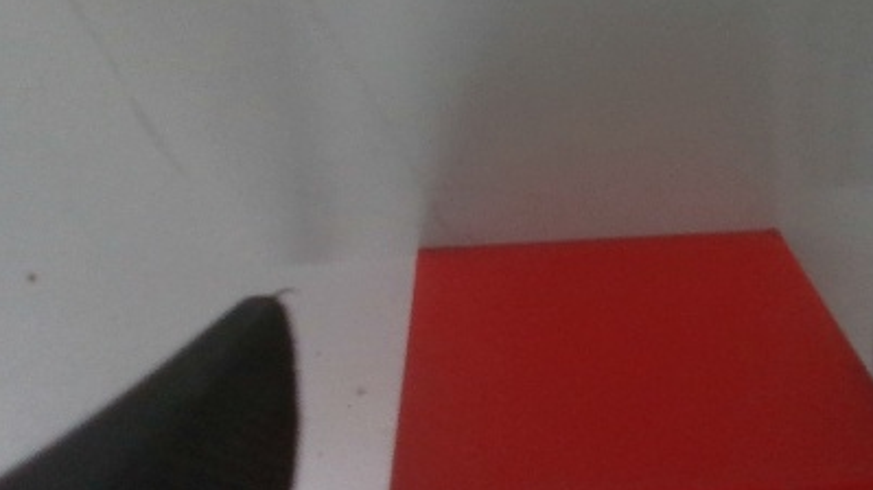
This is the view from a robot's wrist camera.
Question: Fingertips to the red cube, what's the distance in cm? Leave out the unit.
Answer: 0.9

